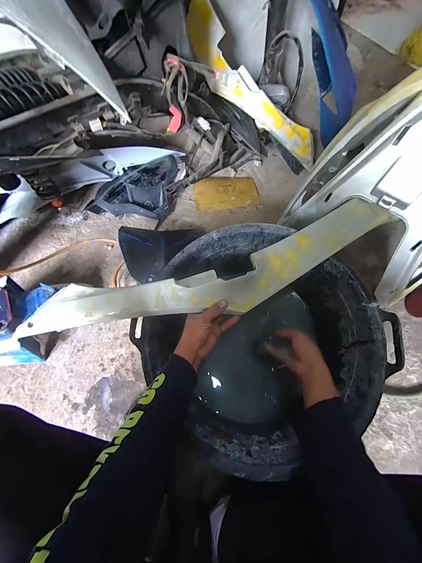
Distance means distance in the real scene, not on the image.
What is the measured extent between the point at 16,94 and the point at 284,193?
74.2 cm

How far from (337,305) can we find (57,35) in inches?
27.60

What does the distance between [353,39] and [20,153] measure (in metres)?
1.530

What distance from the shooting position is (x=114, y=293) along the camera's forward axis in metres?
0.436

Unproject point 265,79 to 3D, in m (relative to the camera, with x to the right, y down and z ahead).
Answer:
(0.187, -0.688, 0.770)

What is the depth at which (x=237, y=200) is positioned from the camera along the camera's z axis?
31.68 inches

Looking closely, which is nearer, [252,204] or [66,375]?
[66,375]

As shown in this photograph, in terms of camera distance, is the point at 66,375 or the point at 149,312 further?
the point at 66,375

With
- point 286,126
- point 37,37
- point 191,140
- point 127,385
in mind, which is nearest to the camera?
point 37,37

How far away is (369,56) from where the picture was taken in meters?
1.067

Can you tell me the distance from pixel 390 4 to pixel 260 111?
1.290 meters

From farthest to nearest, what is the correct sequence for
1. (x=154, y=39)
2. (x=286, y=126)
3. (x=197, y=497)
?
1. (x=286, y=126)
2. (x=197, y=497)
3. (x=154, y=39)

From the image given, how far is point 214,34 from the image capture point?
61.4 centimetres

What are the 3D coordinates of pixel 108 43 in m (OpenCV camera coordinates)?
(-0.174, -0.405, 0.386)

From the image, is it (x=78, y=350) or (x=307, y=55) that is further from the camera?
(x=307, y=55)

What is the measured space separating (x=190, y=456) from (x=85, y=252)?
0.651m

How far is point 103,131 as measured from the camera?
466 mm

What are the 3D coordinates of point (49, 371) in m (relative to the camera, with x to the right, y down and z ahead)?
(-0.427, 0.238, 0.600)

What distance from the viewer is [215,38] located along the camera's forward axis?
0.619 meters

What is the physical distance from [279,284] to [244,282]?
0.073 metres

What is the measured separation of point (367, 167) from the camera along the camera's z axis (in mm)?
453

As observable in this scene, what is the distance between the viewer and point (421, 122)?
0.383 metres

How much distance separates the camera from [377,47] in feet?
3.394
